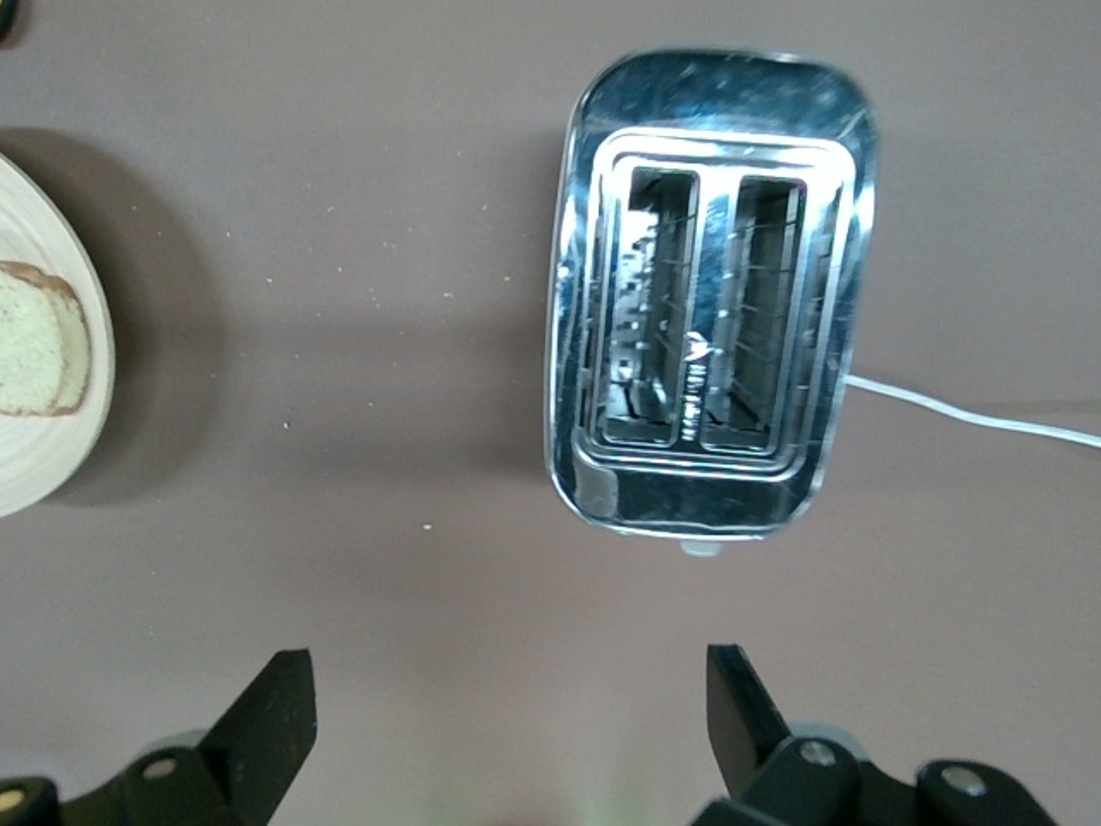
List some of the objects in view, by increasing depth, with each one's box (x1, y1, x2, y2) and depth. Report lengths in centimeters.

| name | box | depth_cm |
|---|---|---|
| bread slice | [0, 262, 91, 416] | 50.5 |
| white plate | [0, 155, 115, 518] | 53.3 |

